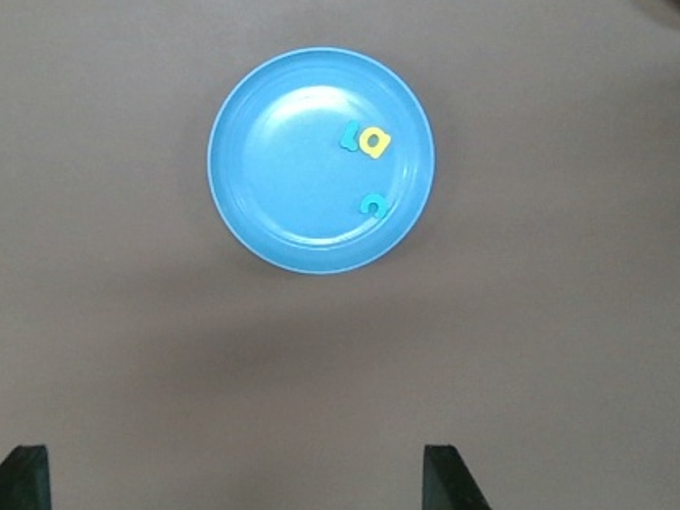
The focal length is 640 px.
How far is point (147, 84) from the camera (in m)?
0.56
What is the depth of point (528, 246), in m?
0.59
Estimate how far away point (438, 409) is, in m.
0.62
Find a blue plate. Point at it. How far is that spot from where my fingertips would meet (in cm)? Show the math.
Where the fingertips would meet: pixel (238, 459), depth ~ 16.4 cm
Blue plate: pixel (322, 159), depth ~ 56.8 cm
Ahead = object depth - fingertip depth = 56.8 - 16.4 = 40.4 cm
Right of the fingertips ~ 5.0 cm
Down from the fingertips ~ -11.6 cm
Distance = sqrt(ahead**2 + right**2 + down**2) = sqrt(40.4**2 + 5.0**2 + (-11.6)**2) = 42.3 cm
